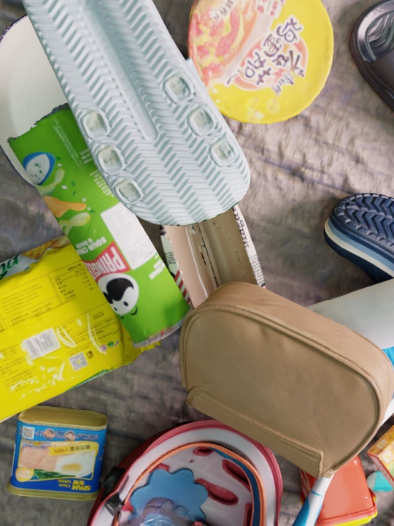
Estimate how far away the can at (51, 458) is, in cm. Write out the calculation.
Edge pixels: (63, 407), (51, 498)
Physical size across the line of sight ≈ 10.1 cm
Size in the image = sqrt((63 - 51)^2 + (498 - 407)^2) = 92 px
Focal length ≈ 670 px
Distance = focal length * physical size / size in the image = 670 * 10.1 / 92 = 73.6 cm
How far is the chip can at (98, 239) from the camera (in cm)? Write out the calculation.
Edge pixels: (36, 123), (168, 335)
Physical size across the line of sight ≈ 24.3 cm
Size in the image = sqrt((168 - 36)^2 + (335 - 123)^2) = 250 px
Distance = focal length * physical size / size in the image = 670 * 24.3 / 250 = 65.1 cm
